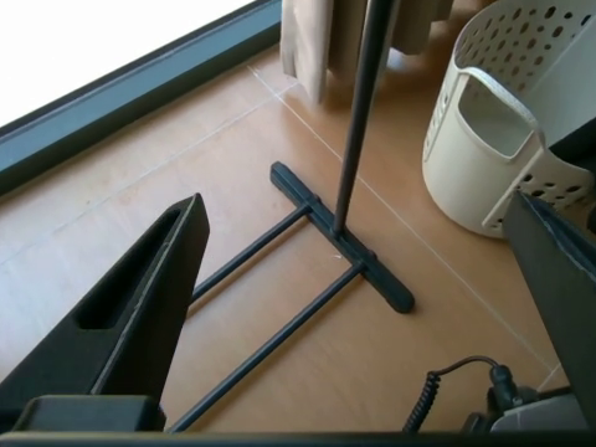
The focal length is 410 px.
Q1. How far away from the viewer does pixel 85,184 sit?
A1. roughly 884 millimetres

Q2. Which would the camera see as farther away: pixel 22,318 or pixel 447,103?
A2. pixel 22,318

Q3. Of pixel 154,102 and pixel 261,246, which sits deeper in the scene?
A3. pixel 154,102

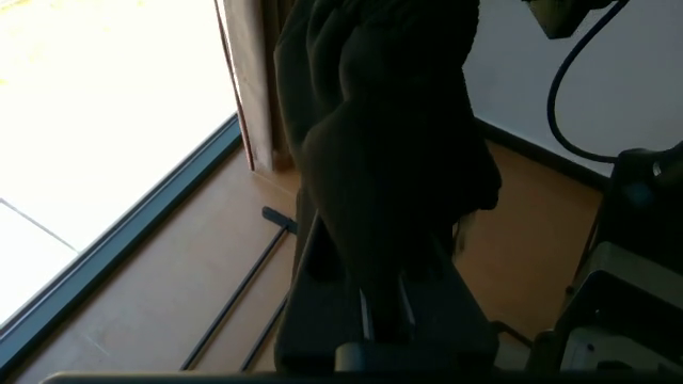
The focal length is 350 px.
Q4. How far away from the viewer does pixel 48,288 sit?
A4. roughly 1079 millimetres

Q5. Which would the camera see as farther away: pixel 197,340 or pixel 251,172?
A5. pixel 251,172

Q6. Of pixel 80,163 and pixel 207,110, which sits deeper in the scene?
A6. pixel 207,110

